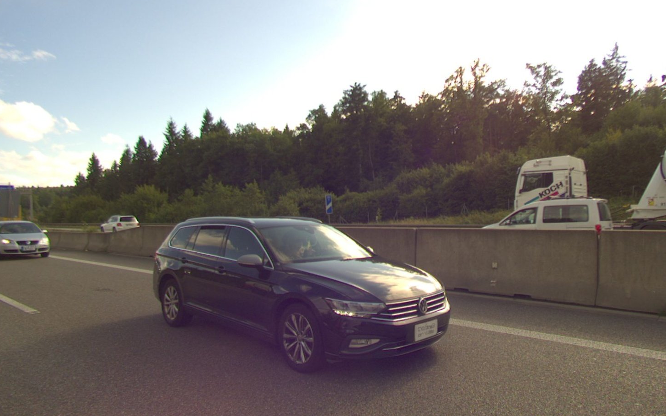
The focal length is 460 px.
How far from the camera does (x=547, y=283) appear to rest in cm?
730

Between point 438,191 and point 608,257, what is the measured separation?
126ft

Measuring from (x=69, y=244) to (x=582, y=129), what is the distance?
54859 mm

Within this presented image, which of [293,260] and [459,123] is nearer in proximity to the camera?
[293,260]

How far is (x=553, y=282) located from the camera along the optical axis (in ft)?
23.9

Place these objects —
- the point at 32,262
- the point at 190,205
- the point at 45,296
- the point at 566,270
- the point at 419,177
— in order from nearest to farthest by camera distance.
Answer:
the point at 566,270 → the point at 45,296 → the point at 32,262 → the point at 419,177 → the point at 190,205

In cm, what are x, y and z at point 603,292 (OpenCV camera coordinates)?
(414, 125, 668)

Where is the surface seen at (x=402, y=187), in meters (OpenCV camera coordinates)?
(7.98, -2.27, 51.15)

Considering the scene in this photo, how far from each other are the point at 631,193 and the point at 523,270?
1190 cm

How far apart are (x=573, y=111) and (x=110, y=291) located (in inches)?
2646

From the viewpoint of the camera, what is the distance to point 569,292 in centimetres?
699

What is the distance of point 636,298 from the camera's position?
633cm

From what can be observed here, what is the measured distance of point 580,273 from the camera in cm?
700

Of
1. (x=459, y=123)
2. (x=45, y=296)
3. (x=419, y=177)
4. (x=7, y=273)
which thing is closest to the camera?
(x=45, y=296)

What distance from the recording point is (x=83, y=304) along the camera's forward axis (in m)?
8.44

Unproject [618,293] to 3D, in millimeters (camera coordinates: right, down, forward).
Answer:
(4316, 1258, 6577)

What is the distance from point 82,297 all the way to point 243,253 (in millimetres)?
5596

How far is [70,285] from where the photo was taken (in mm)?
10902

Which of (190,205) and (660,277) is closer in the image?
(660,277)

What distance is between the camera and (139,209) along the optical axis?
70073 millimetres

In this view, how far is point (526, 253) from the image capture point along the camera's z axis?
763 cm

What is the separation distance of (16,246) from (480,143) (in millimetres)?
69872

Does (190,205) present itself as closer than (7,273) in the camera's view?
No
